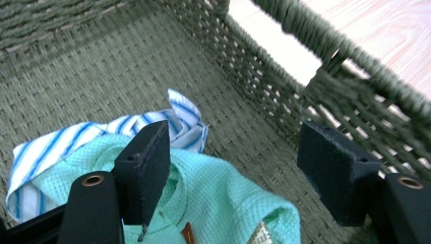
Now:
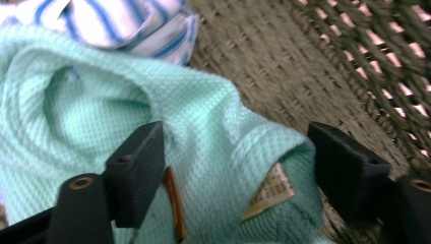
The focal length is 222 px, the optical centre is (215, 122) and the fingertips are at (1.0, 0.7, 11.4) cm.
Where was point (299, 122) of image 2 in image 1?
[276, 193]
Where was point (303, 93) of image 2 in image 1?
[277, 172]
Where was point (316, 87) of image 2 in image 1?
[285, 169]
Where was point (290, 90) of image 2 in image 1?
[267, 170]
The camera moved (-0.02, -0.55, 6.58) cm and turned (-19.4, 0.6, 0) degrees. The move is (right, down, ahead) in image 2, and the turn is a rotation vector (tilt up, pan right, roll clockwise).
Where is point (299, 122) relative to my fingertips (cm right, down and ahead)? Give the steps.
In image 1: (276, 193)
Lens distortion: small
Without the rotation = (276, 193) rotated by (19.4, -0.6, 0) degrees = (271, 115)
Parallax in x = 271 - 299 = -28 px
Pixels from centre = 271 - 215 = 56 px
Depth = (focal length × move right - pixels from centre × move ahead) / parallax = (222 × (-0.02) - 56 × 6.58) / (-28) = (-4.44 - 368.48) / (-28) = -372.92 / (-28) = 13.3 cm
Right of the camera = (x - centre x) × depth / focal length = (299 - 215) × 13.3 / 222 = 5.0 cm
Down from the camera = (y - centre y) × depth / focal length = (122 - 122) × 13.3 / 222 = 0.0 cm
From the fingertips = (right, down, depth) - fingertips = (5.0, 0.0, 13.3) - (1.0, 0.7, 11.4) = (4.0, -0.7, 1.9) cm
Between the fingers? no
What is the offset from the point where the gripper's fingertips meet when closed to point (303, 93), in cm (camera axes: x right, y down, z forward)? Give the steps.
In image 1: (277, 172)
Lens distortion: small
Without the rotation = (277, 172) rotated by (19.4, -0.6, 0) degrees = (273, 96)
Parallax in x = 273 - 303 = -30 px
Pixels from centre = 273 - 215 = 58 px
Depth = (focal length × move right - pixels from centre × move ahead) / parallax = (222 × (-0.02) - 58 × 6.58) / (-30) = (-4.44 - 381.64) / (-30) = -386.08 / (-30) = 12.9 cm
Right of the camera = (x - centre x) × depth / focal length = (303 - 215) × 12.9 / 222 = 5.1 cm
Down from the camera = (y - centre y) × depth / focal length = (93 - 122) × 12.9 / 222 = -1.7 cm
From the fingertips = (right, down, depth) - fingertips = (5.1, -1.7, 12.9) - (1.0, 0.7, 11.4) = (4.1, -2.4, 1.5) cm
Between the fingers? no
